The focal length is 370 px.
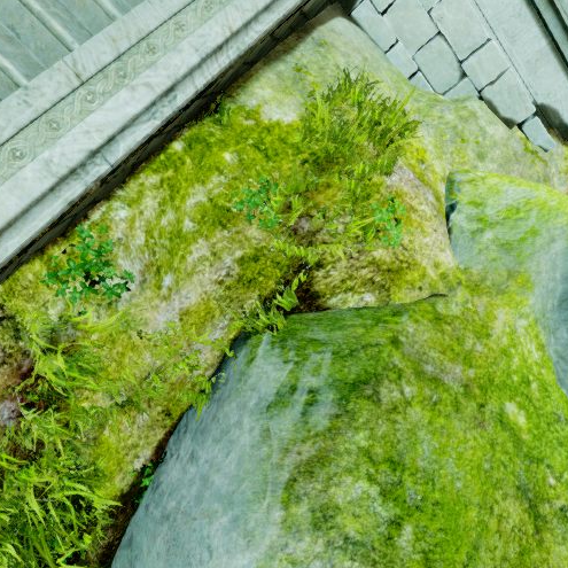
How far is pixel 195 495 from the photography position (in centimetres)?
274

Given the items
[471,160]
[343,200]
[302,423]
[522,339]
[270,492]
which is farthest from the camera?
[471,160]

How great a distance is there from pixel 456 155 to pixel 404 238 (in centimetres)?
205

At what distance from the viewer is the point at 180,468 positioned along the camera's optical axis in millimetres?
3007

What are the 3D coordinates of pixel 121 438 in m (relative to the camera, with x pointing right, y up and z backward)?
(-1.42, -1.35, -3.07)

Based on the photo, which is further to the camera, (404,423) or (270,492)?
(404,423)

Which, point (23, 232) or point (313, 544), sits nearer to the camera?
point (23, 232)

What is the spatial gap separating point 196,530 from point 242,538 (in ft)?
1.40

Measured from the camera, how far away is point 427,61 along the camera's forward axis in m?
5.44

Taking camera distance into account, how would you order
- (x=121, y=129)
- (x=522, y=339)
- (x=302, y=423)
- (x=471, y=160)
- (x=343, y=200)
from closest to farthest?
(x=121, y=129) < (x=302, y=423) < (x=343, y=200) < (x=522, y=339) < (x=471, y=160)

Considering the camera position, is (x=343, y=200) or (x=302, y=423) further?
(x=343, y=200)

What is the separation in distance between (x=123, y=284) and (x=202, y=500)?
1729 mm

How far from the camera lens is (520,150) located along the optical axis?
564 centimetres

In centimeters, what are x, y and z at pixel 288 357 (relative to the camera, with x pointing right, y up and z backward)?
(3, -62, -307)

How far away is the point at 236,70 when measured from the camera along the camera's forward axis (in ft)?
10.6

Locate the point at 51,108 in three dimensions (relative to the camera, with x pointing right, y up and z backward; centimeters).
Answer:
(-139, 104, -211)

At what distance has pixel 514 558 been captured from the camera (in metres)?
2.81

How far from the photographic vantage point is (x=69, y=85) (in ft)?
7.06

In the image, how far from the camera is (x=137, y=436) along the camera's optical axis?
3158 millimetres

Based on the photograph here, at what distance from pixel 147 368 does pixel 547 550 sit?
3.55m

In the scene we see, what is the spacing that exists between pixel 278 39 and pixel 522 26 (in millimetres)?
3946

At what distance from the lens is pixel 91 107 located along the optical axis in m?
2.23

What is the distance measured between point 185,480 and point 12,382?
150 cm
